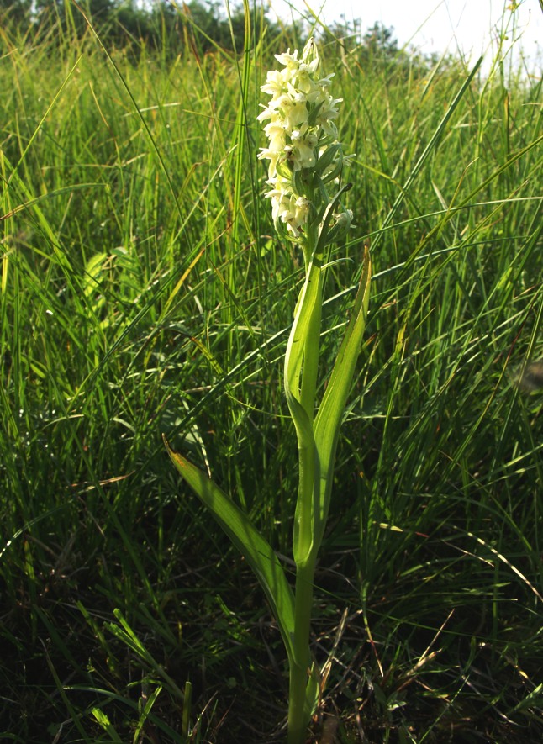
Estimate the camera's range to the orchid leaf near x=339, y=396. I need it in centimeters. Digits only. 43.9
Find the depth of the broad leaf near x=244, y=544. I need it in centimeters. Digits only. 45.1
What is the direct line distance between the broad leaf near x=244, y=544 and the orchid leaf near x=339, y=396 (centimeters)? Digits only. 8.1
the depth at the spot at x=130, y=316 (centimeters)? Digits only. 59.7
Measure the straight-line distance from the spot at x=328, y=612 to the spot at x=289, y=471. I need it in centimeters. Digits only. 7.9
